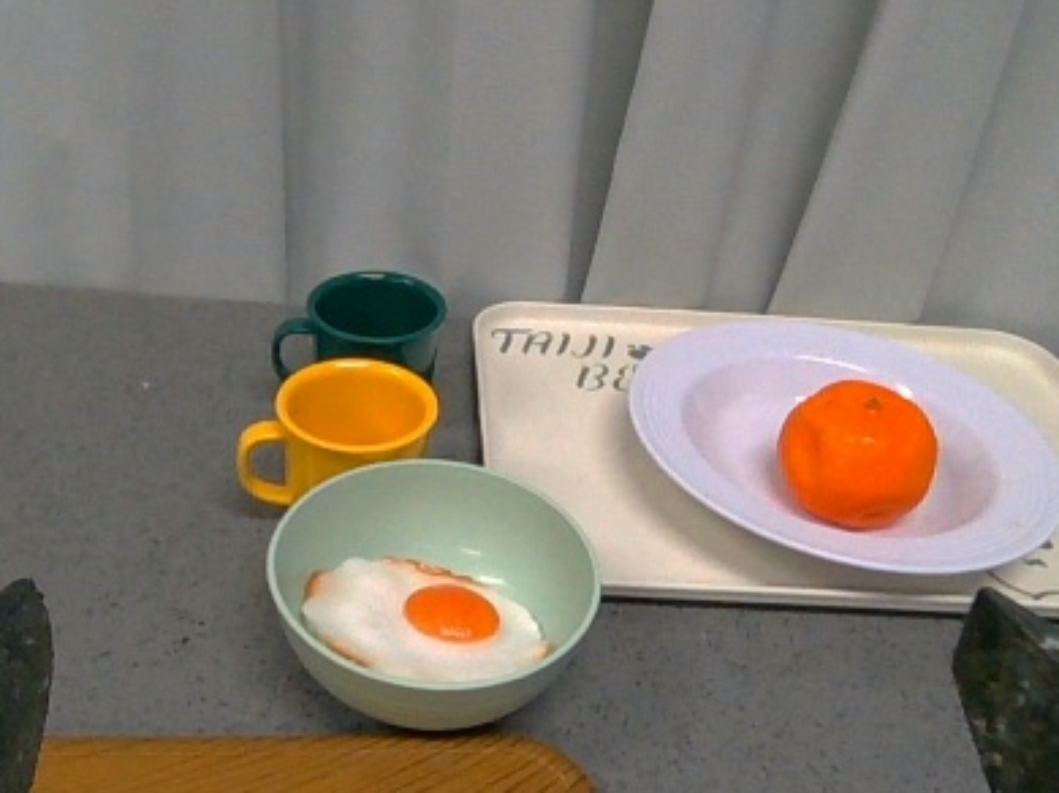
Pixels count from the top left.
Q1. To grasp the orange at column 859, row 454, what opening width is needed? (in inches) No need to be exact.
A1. 3

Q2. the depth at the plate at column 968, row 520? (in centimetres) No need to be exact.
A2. 56

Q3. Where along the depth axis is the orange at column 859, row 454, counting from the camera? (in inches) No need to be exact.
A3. 21

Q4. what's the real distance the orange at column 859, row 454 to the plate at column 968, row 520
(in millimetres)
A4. 89

